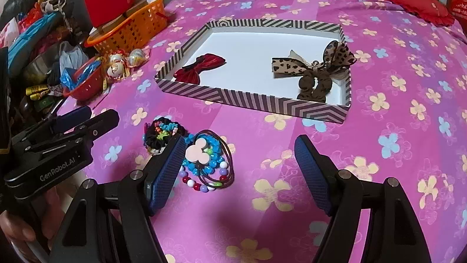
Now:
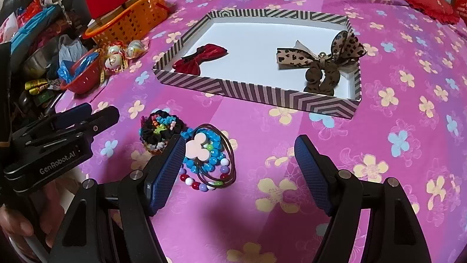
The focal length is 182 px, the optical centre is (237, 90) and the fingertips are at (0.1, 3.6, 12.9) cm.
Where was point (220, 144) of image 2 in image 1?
[219, 149]
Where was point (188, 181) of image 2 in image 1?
[190, 183]
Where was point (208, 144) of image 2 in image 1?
[208, 148]
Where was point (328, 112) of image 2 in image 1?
[320, 118]
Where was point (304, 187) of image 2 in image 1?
[298, 187]
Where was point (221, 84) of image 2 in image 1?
[219, 93]
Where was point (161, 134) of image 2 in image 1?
[164, 139]
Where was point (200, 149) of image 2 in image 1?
[201, 153]
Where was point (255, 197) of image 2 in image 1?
[251, 197]
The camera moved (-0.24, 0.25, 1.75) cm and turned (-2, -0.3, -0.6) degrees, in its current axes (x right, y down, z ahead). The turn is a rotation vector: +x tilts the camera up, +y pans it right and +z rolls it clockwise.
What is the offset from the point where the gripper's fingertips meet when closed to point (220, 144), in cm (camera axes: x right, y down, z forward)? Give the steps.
Match in image 1: (219, 149)
Lens distortion: small
With the camera's turn undone = (219, 149) rotated by (2, 0.3, 0.6) degrees = (220, 142)
Disparity in y = 142 - 144 = -2 px, too small to triangulate
Depth by eye ~ 20.1 cm
Right of the camera ~ -1.9 cm
Down from the camera ~ 6.2 cm
From the fingertips = (right, down, depth) - fingertips = (-1.9, 6.2, 20.1) - (0.1, 3.6, 12.9) = (-2.0, 2.6, 7.2) cm
Between the fingers? no
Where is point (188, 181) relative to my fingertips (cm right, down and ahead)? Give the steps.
Match in image 1: (190, 183)
Lens distortion: too large to triangulate
Depth by eye ~ 18.1 cm
Right of the camera ~ -5.4 cm
Down from the camera ~ 10.2 cm
From the fingertips = (right, down, depth) - fingertips = (-5.4, 10.2, 18.1) - (0.1, 3.6, 12.9) = (-5.5, 6.6, 5.2) cm
Between the fingers? no
